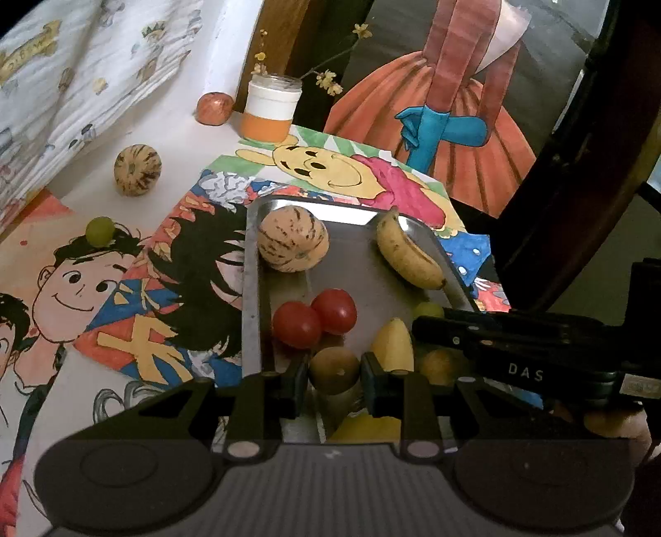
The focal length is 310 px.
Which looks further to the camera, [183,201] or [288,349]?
[183,201]

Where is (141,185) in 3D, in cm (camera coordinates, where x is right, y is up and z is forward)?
(-18.5, 9.8, 24.4)

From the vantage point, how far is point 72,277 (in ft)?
0.55

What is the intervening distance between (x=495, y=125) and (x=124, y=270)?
875mm

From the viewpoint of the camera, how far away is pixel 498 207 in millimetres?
838

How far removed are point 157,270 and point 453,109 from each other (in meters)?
0.77

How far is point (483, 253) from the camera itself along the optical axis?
0.37 m

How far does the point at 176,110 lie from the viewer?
39.2 centimetres

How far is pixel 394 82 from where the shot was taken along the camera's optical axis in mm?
622

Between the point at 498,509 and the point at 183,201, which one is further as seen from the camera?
the point at 183,201

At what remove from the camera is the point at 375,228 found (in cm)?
33.5

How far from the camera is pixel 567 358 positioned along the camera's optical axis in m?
0.12

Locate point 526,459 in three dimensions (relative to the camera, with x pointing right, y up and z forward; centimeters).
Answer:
(4.1, -3.7, 4.8)

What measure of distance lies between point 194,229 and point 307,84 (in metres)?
0.60

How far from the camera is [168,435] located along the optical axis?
60 mm

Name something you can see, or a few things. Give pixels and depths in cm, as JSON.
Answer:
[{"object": "striped melon", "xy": [137, 169], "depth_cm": 23.5}, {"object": "apple", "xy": [214, 108], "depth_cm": 41.6}, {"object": "green grape", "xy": [100, 231], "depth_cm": 18.9}, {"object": "brown kiwi", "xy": [334, 369], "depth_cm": 14.1}, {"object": "metal tray", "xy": [253, 289], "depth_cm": 20.7}]

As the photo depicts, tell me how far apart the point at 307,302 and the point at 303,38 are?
53.9 centimetres

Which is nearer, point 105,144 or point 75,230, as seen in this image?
point 75,230
